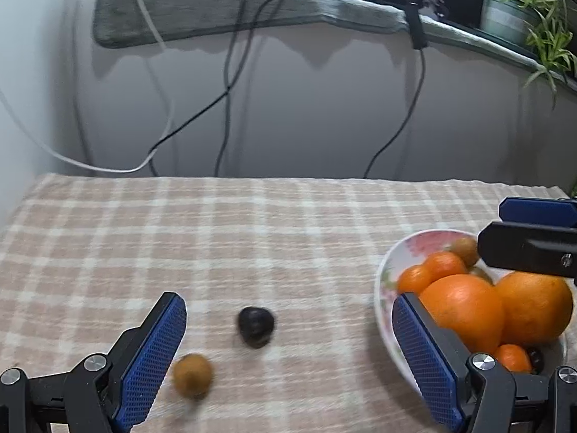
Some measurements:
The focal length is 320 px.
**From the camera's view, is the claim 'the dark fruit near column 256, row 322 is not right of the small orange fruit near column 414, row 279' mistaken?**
no

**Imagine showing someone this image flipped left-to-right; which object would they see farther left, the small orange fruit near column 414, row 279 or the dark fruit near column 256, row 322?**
the small orange fruit

